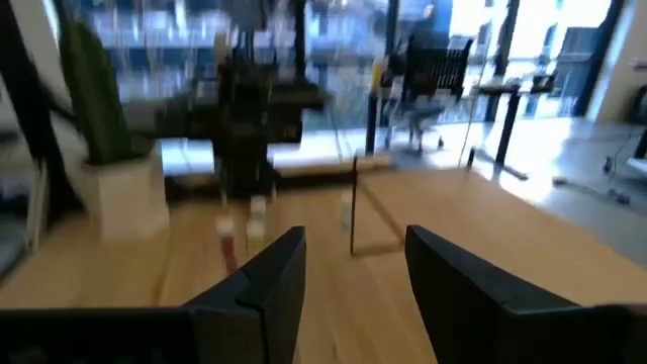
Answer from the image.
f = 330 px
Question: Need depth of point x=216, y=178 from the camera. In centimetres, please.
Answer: approx. 75.7 cm

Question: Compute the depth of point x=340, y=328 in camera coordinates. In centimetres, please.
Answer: approx. 41.5 cm

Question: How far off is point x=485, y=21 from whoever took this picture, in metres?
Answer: approx. 3.642 m

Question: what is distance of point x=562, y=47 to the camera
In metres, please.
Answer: approx. 4.000 m

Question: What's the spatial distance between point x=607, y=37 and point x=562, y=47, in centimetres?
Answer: approx. 57.3 cm

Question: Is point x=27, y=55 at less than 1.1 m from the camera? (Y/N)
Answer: Y

